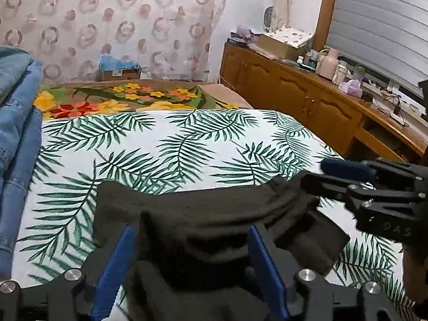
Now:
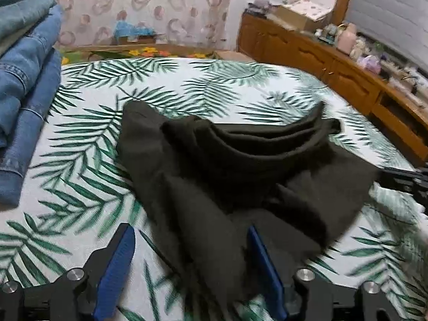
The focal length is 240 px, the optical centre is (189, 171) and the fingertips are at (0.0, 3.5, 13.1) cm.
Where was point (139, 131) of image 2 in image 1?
[113, 215]
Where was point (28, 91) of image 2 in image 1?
[9, 163]
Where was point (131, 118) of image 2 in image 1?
[105, 201]
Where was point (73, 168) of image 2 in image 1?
[56, 243]
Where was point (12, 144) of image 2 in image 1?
[0, 221]
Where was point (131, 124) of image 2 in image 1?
[105, 207]
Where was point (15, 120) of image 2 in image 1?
[0, 196]
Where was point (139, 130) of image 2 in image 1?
[113, 213]
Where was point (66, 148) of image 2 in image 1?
[49, 221]
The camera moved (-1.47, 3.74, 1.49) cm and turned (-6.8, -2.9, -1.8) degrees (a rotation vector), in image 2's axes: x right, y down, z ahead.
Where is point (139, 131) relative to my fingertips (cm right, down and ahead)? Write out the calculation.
Same point in image 1: (113, 215)
Lens distortion: small
Corrected for the turn = (113, 215) rotated by (6.8, 2.9, 1.8) degrees = (126, 183)
Disparity in y = 183 − 131 = 52 px
Pixels from centre = 183 − 171 = 12 px
Depth = (focal length × move down − pixels from centre × move ahead) / disparity = (240 × 3.74 − 12 × 1.49) / 52 = (897.6 − 17.88) / 52 = 879.72 / 52 = 16.9 cm
Right of the camera ≈ -3.7 cm
Down from the camera ≈ -2.9 cm
Offset = (right, down, depth) − fingertips = (-3.7, -2.9, 16.9) − (0.0, 3.5, 13.1) = (-3.7, -6.4, 3.8) cm
Would closing now pinch that exact spot? no
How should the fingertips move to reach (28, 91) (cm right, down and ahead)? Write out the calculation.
Same point in image 1: (9, 163)
Lens distortion: too large to triangulate
Depth ≈ 17.0 cm
Right of the camera ≈ -14.5 cm
Down from the camera ≈ -7.2 cm
Offset = (right, down, depth) − fingertips = (-14.5, -7.2, 17.0) − (0.0, 3.5, 13.1) = (-14.5, -10.7, 3.9) cm
Would closing now pinch that exact spot? no
